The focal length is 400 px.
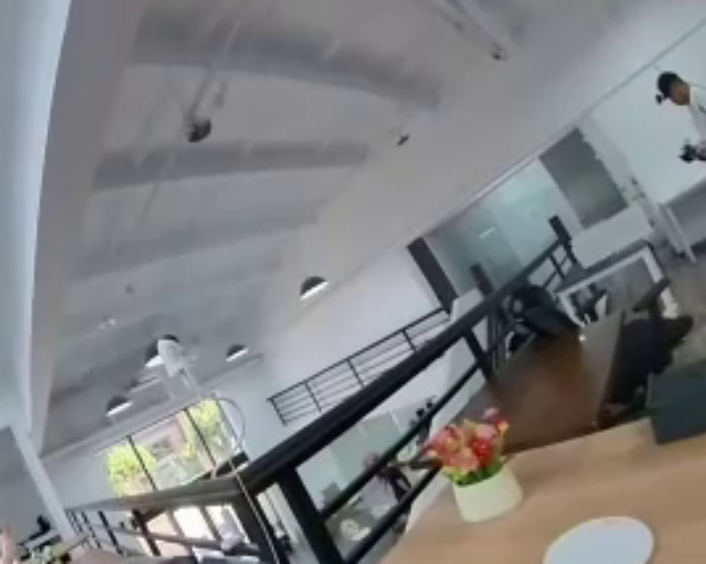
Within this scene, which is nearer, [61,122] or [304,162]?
[61,122]

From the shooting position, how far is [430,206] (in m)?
6.658

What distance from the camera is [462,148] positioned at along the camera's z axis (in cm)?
620.2

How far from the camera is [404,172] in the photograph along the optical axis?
6.733 meters

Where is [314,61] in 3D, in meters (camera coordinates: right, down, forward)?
(-0.255, -2.127, 3.835)

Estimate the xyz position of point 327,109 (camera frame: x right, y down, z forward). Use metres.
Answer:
(-0.214, -2.060, 4.862)

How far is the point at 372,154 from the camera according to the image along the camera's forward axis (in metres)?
6.841

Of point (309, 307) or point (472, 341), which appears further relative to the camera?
point (309, 307)

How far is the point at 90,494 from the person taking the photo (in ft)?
17.552

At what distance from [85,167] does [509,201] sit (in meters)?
6.868

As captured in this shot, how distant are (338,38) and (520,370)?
10.987 ft

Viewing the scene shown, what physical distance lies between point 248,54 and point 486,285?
4528 mm

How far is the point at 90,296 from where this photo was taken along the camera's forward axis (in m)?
4.504

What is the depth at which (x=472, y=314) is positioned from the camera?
2218 mm

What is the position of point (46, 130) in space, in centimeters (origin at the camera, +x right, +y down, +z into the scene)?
(-84.2, -50.1, 93.6)

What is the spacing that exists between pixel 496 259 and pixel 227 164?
4.793m

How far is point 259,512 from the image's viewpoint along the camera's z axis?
0.879m

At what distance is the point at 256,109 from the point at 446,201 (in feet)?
11.272

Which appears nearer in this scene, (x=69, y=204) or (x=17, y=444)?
(x=69, y=204)

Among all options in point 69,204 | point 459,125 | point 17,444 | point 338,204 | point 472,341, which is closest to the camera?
point 69,204

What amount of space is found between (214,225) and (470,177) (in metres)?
3.767

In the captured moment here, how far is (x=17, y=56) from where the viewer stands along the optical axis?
101.9cm

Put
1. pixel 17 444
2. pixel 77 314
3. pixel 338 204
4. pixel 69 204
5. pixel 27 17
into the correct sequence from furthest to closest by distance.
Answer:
1. pixel 338 204
2. pixel 77 314
3. pixel 17 444
4. pixel 69 204
5. pixel 27 17
